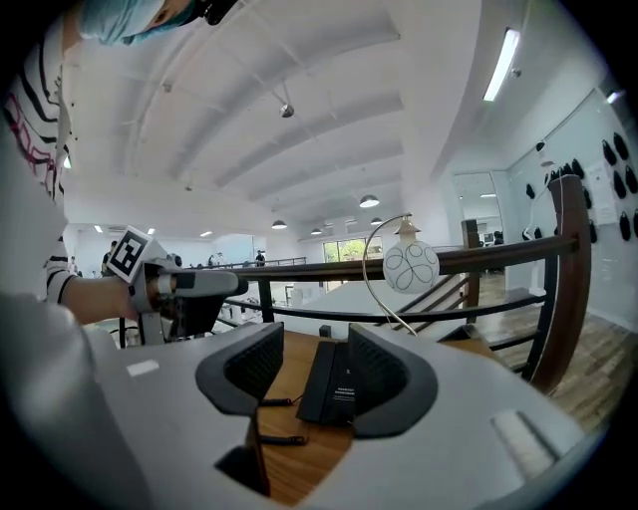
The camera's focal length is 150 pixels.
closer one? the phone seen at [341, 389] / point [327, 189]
The phone seen at [341, 389].
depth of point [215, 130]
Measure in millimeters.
Roughly 2438 millimeters.
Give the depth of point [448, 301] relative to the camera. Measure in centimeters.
Roughly 154.8 centimeters.
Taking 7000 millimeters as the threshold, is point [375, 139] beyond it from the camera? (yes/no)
No.
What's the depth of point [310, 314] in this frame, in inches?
Roughly 28.0 inches.
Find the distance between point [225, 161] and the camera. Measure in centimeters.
Roughly 361.8 centimeters.
